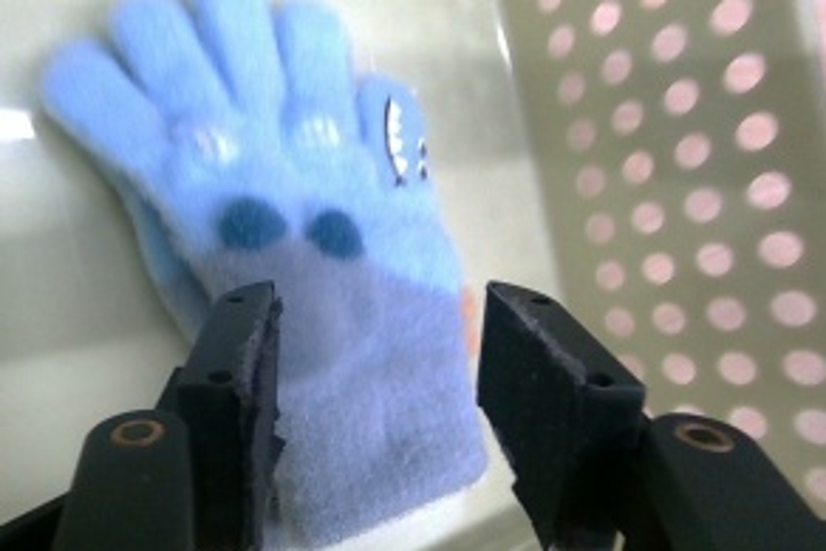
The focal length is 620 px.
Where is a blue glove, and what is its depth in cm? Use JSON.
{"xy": [258, 151], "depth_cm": 12.3}
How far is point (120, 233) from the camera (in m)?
0.148
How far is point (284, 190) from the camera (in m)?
0.123
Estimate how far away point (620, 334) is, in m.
0.192
